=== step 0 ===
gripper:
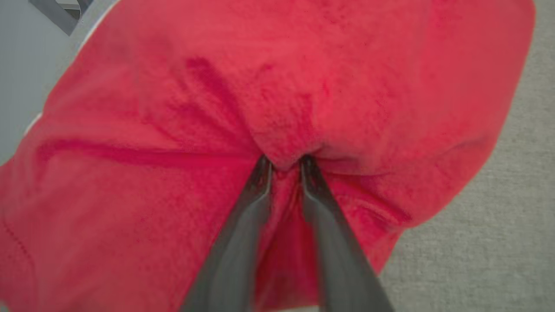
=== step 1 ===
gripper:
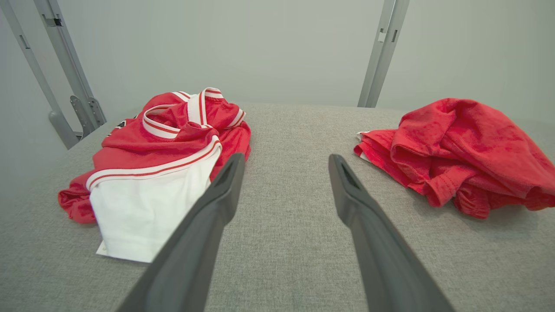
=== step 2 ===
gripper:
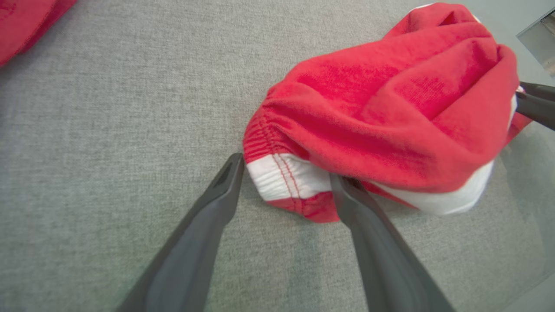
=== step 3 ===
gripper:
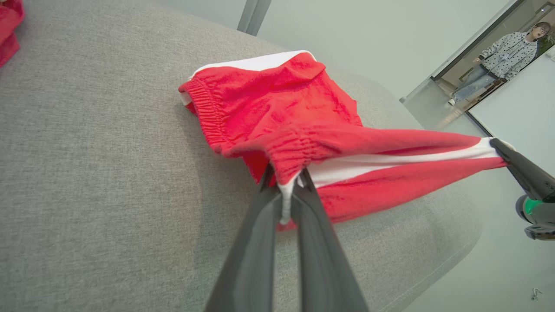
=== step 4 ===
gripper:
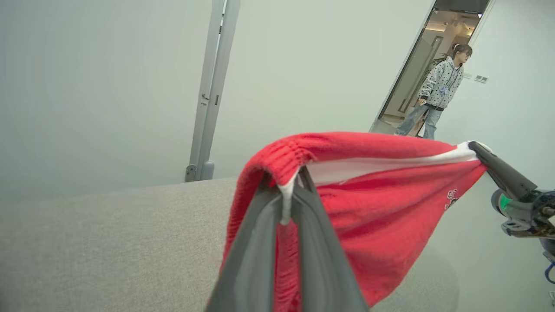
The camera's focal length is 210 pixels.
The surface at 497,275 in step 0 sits 10 centimeters from the camera.
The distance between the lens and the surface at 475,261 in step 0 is 10 centimeters.
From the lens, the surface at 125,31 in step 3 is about 24 centimeters away.
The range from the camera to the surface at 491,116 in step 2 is 9 centimeters.
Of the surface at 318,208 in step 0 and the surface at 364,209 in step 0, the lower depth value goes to the surface at 318,208 in step 0.
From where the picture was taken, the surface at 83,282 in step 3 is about 11 centimeters away.
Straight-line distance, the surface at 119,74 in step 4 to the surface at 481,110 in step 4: 407 centimeters.
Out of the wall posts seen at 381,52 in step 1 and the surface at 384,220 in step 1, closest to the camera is the surface at 384,220 in step 1.
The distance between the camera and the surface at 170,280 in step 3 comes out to 13 centimeters.
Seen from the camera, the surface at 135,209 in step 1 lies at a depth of 18 centimeters.
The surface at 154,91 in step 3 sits 20 centimeters from the camera.
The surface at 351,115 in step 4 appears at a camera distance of 114 centimeters.
